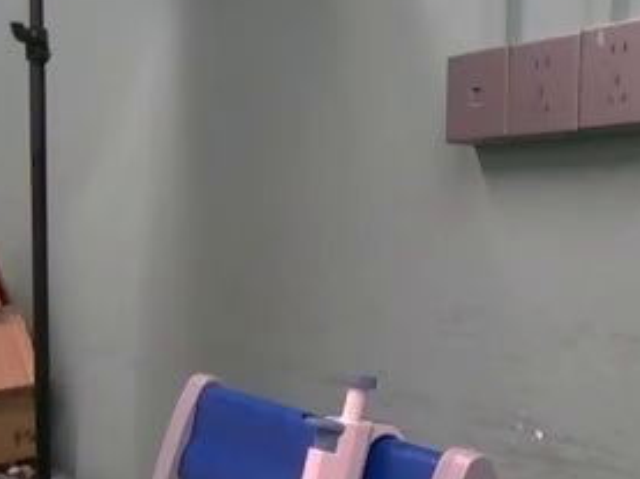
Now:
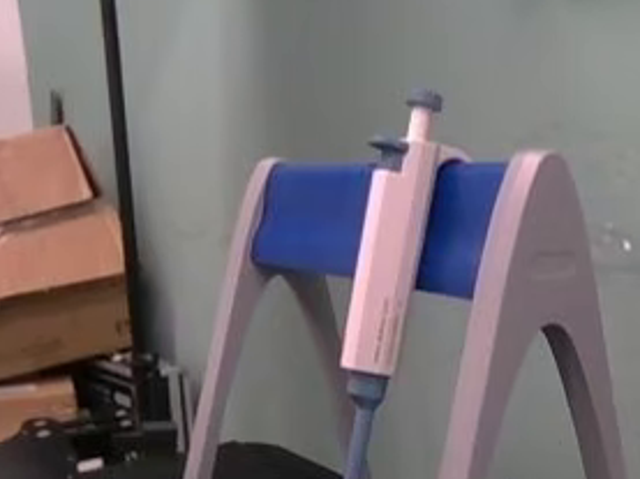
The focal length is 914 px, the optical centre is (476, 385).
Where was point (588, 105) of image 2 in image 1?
[507, 300]
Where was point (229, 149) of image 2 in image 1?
[149, 277]
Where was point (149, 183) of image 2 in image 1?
[61, 296]
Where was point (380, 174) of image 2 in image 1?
[315, 454]
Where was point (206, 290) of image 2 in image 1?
[115, 411]
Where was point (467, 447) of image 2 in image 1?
out of view
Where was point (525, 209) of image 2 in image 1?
out of view
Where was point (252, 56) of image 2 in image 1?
[179, 193]
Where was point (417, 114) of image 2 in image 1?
[352, 395]
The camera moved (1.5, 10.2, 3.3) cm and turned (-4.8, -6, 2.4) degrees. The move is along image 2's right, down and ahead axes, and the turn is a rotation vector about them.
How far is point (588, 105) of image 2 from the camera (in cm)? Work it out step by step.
In image 1: (507, 300)
Lens distortion: small
Corrected for the turn = (507, 300) rotated by (4.8, 6, -2.4) degrees = (599, 218)
Disparity in y = 218 - 105 = 113 px
Pixels from centre = 218 - 385 = -167 px
Depth = (focal length * move down - pixels from centre * move ahead) / disparity = (914 * 10.2 - (-167) * 3.3) / 113 = (9322.8 - (-551.1)) / 113 = 9873.9 / 113 = 87.4 cm
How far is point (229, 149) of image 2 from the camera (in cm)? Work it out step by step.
In image 1: (149, 277)
Lens distortion: small
Corrected for the turn = (149, 277) rotated by (4.8, 6, -2.4) degrees = (244, 215)
Disparity in y = 215 - 149 = 66 px
Pixels from centre = 215 - 385 = -170 px
Depth = (focal length * move down - pixels from centre * move ahead) / disparity = (914 * 10.2 - (-170) * 3.3) / 66 = (9322.8 - (-561)) / 66 = 9883.8 / 66 = 149.8 cm
